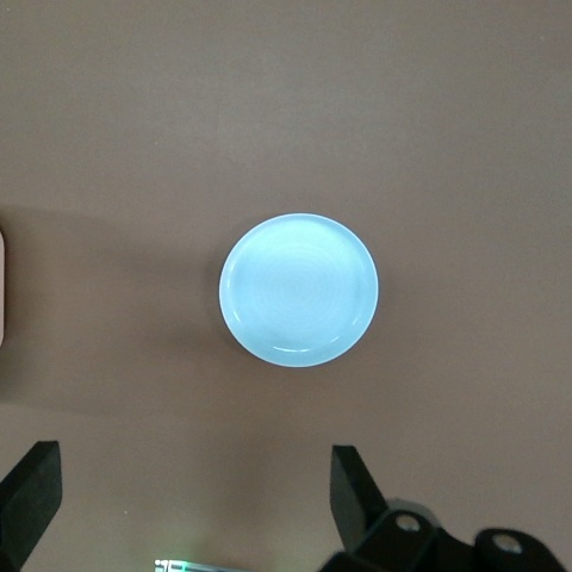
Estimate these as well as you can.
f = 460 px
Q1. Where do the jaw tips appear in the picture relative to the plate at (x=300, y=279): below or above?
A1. Below.

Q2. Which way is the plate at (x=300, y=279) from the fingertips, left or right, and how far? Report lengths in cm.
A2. Right 9.7 centimetres.

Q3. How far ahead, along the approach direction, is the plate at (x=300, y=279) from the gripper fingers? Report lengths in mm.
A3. 384 millimetres.

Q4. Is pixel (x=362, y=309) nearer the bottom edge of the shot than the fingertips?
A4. No.

